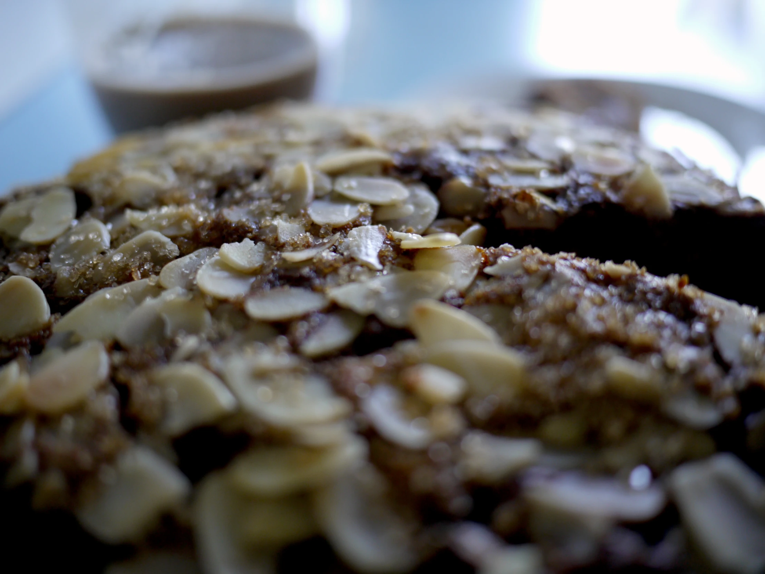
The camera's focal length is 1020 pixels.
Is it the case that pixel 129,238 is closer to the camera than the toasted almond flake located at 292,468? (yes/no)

no

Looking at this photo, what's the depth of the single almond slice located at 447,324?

0.158 m

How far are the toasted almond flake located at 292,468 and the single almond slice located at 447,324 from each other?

0.035 m

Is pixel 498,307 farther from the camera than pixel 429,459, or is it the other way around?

pixel 498,307

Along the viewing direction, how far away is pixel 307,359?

0.158 m

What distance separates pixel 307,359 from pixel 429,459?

0.027 m

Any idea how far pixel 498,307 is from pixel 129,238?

0.074 m

